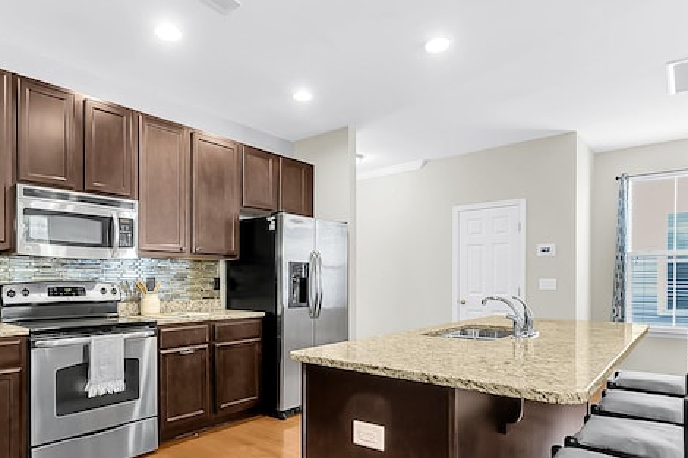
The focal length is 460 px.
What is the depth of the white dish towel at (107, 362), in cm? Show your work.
Edge pixels: (103, 335), (104, 395)
Physical size: about 37.4 cm
Apparent size = sqrt((104 - 103)^2 + (395 - 335)^2) = 60 px
Distance from the camera = focal length * physical size / apparent size = 460 * 37.4 / 60 = 286.7 cm
